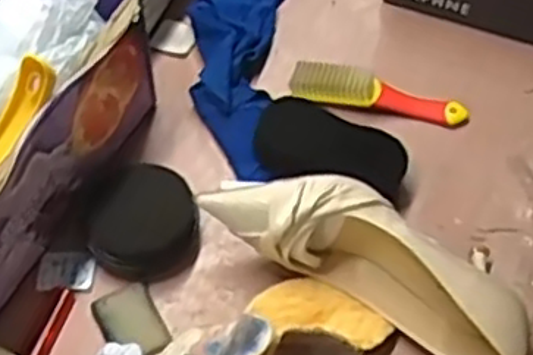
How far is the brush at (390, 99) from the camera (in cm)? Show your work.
Edge pixels: (290, 77), (467, 109)
Real size parallel to the image plane ~ 16.0 cm
Size in the image = sqrt((467 - 290)**2 + (109 - 77)**2) = 180 px
Focal length ~ 860 px
Depth = focal length * real size / size in the image = 860 * 16.0 / 180 = 76.4 cm
